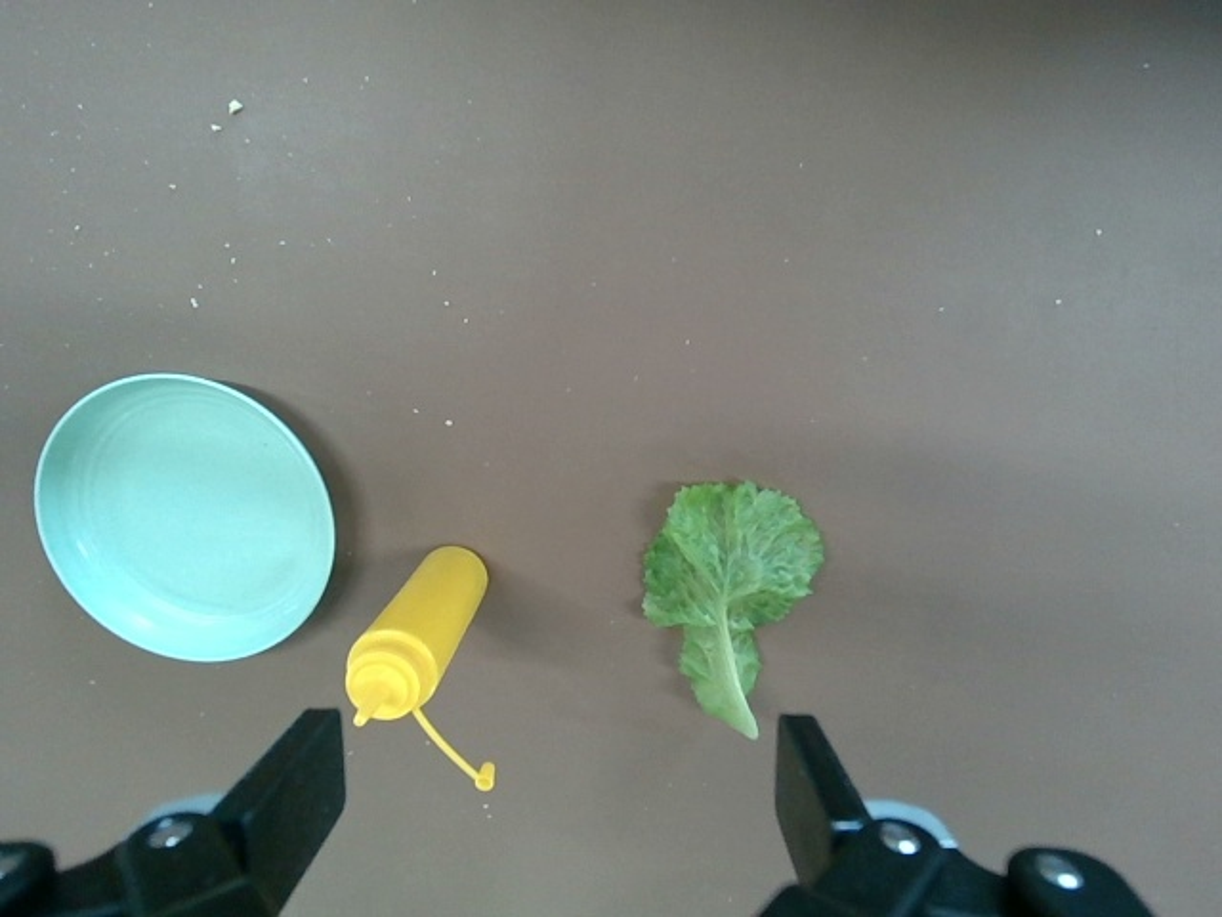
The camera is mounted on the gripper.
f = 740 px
**Question:** In terms of the image's left and right, which way does the mint-green plate located at (x=184, y=507) go to reach the yellow squeeze bottle?
**Answer:** right

**Question:** The direction from the yellow squeeze bottle to the mint-green plate located at (x=184, y=507) in the image: down or up?
**Answer:** up

**Question:** If the gripper fingers can only open to 20 inches, is the mint-green plate located at (x=184, y=507) too wide to fit between them? Answer yes or no.
**Answer:** no

